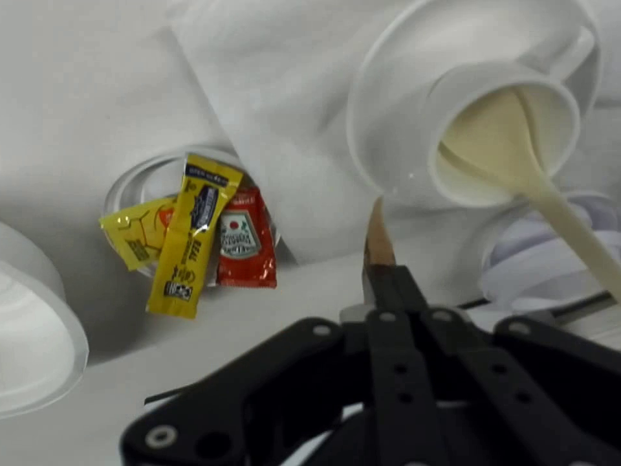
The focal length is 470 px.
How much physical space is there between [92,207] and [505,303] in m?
0.26

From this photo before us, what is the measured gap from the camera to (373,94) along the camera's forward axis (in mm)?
221

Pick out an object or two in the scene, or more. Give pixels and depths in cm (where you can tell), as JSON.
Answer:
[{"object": "saucer", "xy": [379, 85], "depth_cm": 21.8}, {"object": "brown packet", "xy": [381, 242]}, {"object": "white cup", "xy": [446, 105], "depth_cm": 19.1}, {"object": "pale spoon", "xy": [592, 252], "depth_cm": 20.2}, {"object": "paper cup lid", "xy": [128, 183], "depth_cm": 25.1}]

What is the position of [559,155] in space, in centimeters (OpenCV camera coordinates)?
(10.7, -3.3, 20.6)

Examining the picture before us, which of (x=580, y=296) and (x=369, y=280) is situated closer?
(x=369, y=280)

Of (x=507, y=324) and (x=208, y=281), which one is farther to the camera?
(x=208, y=281)

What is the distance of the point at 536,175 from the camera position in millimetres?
208

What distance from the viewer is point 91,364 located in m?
0.35

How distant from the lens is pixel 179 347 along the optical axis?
0.35 m

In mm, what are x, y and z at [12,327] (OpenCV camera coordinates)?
(-193, 61, 304)

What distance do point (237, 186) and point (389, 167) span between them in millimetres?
78

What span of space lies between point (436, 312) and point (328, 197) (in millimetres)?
146

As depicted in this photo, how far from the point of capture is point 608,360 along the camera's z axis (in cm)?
10.7

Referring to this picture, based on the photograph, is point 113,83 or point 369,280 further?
point 113,83

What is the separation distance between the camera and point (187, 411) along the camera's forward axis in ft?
0.30

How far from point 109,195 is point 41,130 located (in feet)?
0.15

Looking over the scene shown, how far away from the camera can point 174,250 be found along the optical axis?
0.26 metres

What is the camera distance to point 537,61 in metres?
0.20
